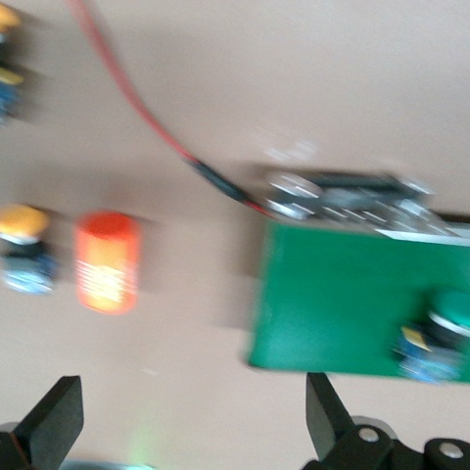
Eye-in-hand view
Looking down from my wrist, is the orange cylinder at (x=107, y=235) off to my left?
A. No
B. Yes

B. Yes

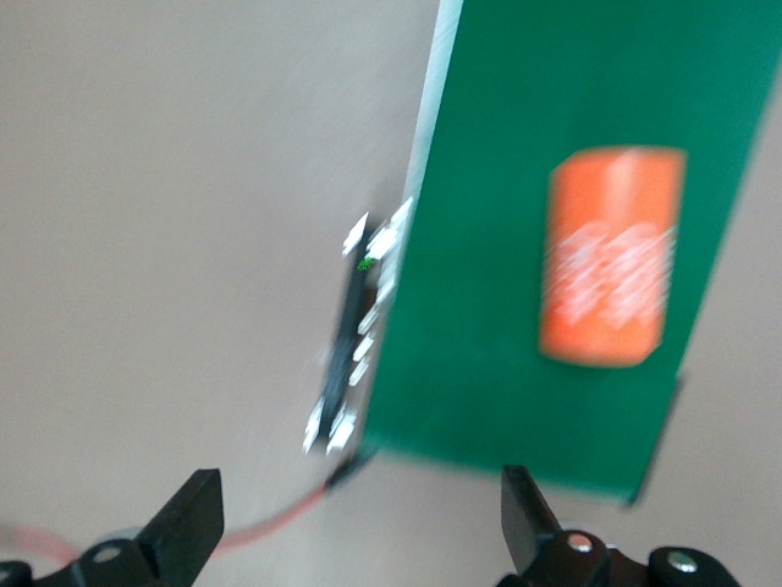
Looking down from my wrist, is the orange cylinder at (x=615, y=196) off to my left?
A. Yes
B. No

B. No

